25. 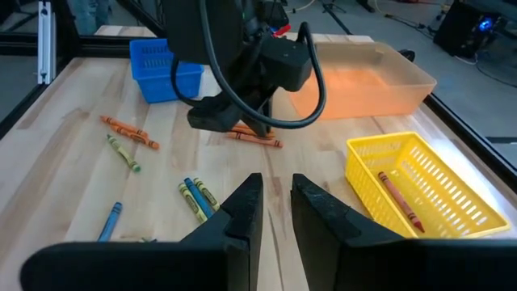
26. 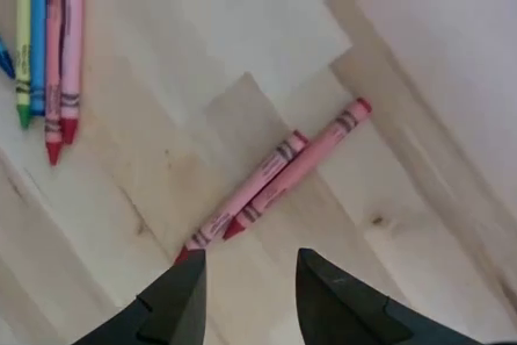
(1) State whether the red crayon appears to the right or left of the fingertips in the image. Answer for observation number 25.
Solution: right
